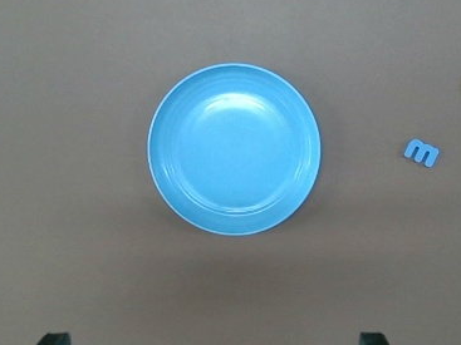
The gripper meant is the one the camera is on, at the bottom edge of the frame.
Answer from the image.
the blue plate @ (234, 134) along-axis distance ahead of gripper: 0.413m
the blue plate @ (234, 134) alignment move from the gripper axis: 0.006m left, 0.055m up
